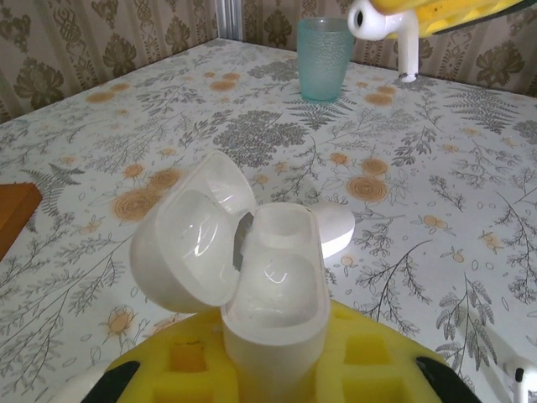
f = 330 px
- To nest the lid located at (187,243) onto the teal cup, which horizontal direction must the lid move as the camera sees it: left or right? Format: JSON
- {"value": "right"}
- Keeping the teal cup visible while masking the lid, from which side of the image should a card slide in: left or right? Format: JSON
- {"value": "left"}
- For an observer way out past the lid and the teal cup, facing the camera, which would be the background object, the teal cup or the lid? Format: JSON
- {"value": "the lid"}
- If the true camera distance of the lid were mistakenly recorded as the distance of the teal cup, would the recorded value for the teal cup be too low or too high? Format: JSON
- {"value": "too low"}
